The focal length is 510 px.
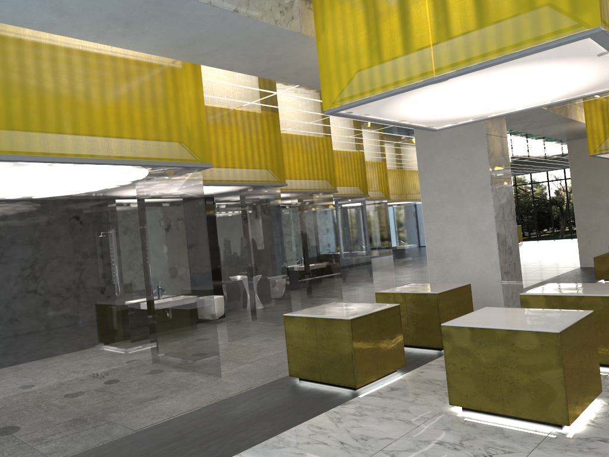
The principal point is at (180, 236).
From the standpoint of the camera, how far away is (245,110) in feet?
43.7

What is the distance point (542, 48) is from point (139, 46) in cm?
481

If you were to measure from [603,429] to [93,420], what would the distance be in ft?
20.8

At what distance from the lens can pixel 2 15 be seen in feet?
19.5

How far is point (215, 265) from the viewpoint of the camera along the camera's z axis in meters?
16.4

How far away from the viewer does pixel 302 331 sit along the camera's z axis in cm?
836

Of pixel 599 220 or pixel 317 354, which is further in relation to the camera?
pixel 599 220

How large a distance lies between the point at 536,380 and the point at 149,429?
4779mm

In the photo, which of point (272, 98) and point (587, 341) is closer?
point (587, 341)

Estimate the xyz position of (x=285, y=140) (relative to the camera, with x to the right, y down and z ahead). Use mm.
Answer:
(3446, -3172, 16764)

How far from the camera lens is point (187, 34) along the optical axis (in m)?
6.99

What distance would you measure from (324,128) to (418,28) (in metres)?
11.0

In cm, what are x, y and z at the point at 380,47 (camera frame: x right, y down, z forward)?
(252, -238, 641)

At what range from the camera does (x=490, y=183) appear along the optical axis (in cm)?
1154

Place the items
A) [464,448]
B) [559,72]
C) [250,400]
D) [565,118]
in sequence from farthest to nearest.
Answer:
1. [565,118]
2. [250,400]
3. [559,72]
4. [464,448]

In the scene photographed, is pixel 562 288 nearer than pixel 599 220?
Yes

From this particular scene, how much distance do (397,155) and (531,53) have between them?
69.5ft

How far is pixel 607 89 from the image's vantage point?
7269 millimetres

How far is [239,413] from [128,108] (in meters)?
5.03

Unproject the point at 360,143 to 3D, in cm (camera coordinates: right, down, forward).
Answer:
(731, -376, 2064)

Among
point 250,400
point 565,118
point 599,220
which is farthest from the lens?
point 599,220

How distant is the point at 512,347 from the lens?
6003mm

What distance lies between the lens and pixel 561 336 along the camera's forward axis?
5.66 m
